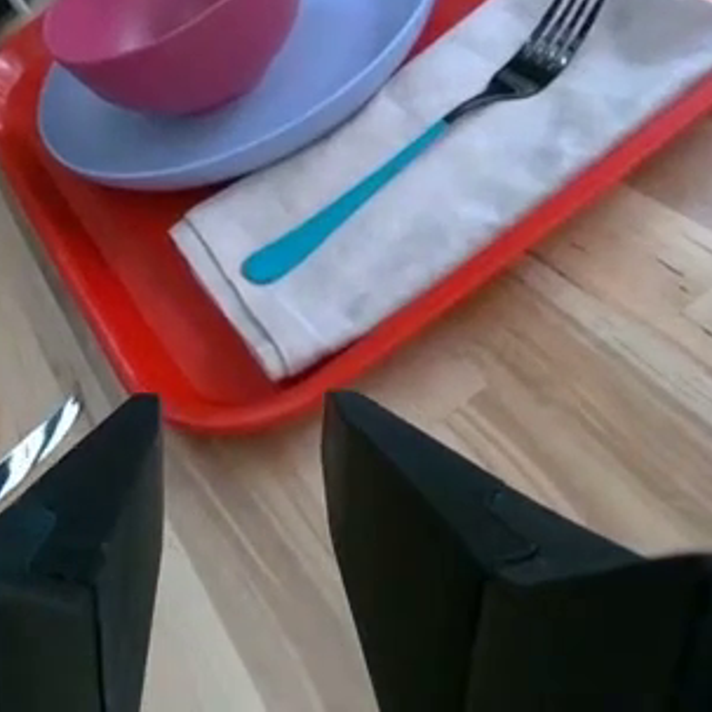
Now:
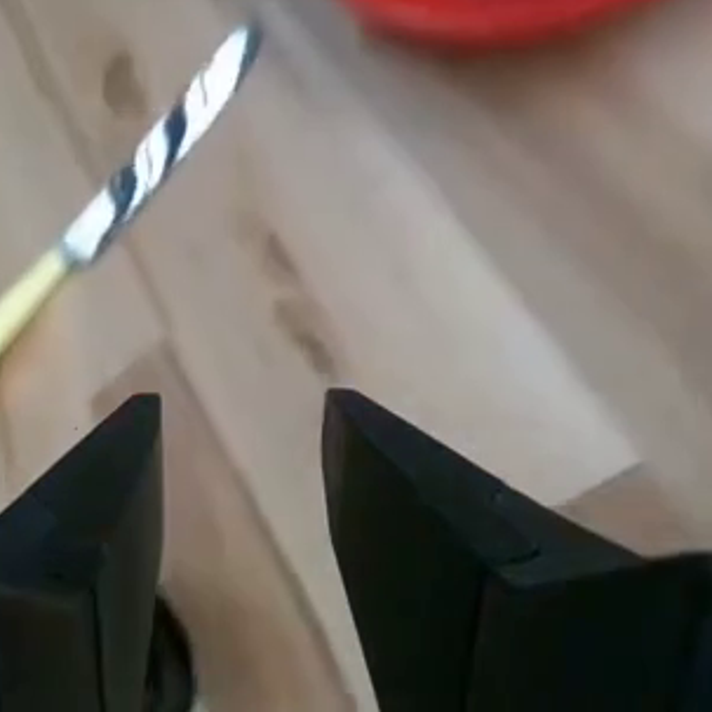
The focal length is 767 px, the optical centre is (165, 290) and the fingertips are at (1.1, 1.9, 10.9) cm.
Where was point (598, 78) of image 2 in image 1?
[277, 464]
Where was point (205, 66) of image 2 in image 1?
[37, 427]
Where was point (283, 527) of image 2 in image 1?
out of view
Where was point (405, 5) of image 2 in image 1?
[165, 404]
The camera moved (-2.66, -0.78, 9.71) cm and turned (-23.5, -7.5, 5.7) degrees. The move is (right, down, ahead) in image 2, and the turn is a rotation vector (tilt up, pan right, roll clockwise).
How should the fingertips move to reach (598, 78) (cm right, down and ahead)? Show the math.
In image 1: (277, 464)
Lens distortion: small
Without the rotation = (277, 464) rotated by (23.5, 7.5, -5.7) degrees = (384, 128)
Disparity in x = 384 - 598 = -214 px
Pixels from centre = 384 - 165 = 219 px
Depth = (focal length · move right - pixels from centre · move ahead) / disparity = (767 · (-2.66) - 219 · 9.71) / (-214) = (-2040.22 - 2126.49) / (-214) = -4166.71 / (-214) = 19.5 cm
Right of the camera = (x - centre x) · depth / focal length = (598 - 165) · 19.5 / 767 = 11.0 cm
Down from the camera = (y - centre y) · depth / focal length = (78 - 290) · 19.5 / 767 = -5.4 cm
Offset = (right, down, depth) - fingertips = (11.0, -5.4, 19.5) - (1.1, 1.9, 10.9) = (9.9, -7.3, 8.6) cm
Between the fingers? no
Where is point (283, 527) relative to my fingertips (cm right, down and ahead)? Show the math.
In image 1: out of view, so can't triangulate
Depth ≈ 21.4 cm
Right of the camera = (x - centre x) · depth / focal length = (283 - 165) · 21.4 / 767 = 3.3 cm
Down from the camera = (y - centre y) · depth / focal length = (527 - 290) · 21.4 / 767 = 6.6 cm
Offset = (right, down, depth) - fingertips = (3.3, 6.6, 21.4) - (1.1, 1.9, 10.9) = (2.2, 4.7, 10.5) cm
Between the fingers? no
